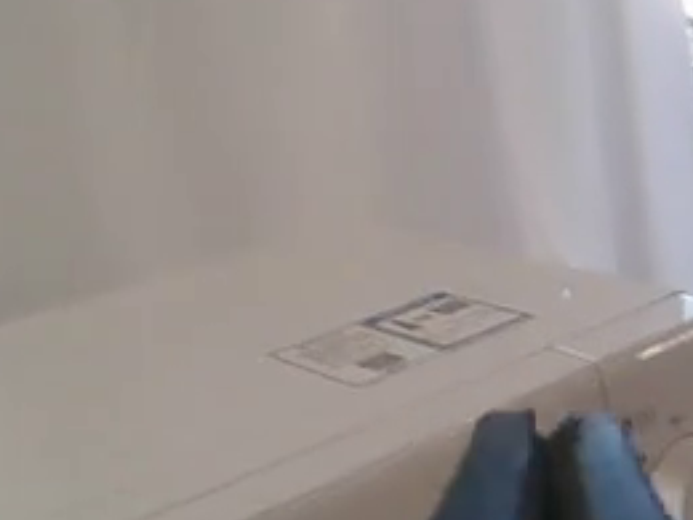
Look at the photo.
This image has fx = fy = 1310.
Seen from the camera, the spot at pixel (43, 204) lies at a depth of 77.7 centimetres.
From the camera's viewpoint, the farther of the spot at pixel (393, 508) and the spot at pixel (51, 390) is the spot at pixel (51, 390).
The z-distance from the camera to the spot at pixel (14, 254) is 77.2 centimetres.
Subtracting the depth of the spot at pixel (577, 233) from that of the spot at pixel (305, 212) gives -14.4 centimetres.
